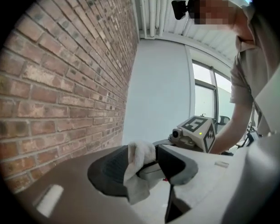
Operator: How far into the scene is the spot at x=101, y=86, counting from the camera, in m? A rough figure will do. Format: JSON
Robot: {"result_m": 0.46}
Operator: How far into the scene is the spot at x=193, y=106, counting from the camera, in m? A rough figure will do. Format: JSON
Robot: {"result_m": 0.96}
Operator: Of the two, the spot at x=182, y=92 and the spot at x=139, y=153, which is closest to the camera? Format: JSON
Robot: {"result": "spot at x=139, y=153"}
